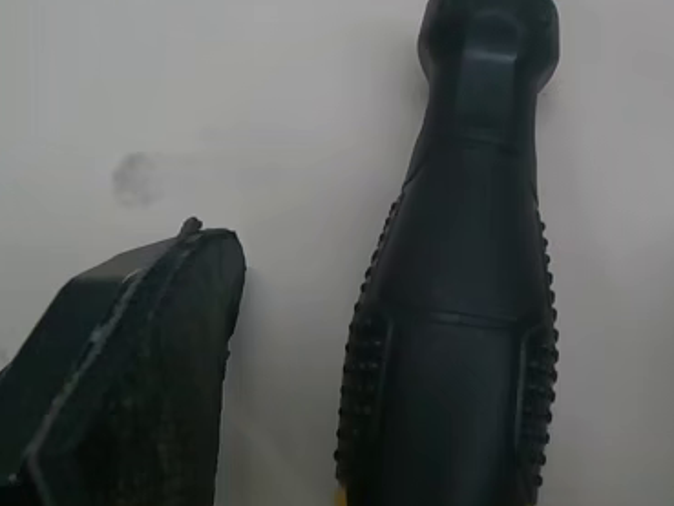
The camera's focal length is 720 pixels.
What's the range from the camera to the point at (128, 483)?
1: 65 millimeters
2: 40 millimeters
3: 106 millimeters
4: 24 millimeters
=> 1
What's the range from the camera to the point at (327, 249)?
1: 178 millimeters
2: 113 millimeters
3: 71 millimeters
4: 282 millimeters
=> 2
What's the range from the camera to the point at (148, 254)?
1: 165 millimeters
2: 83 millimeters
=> 2
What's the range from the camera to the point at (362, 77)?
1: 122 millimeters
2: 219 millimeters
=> 1
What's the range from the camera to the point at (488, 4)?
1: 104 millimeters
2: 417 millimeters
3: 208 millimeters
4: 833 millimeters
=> 1
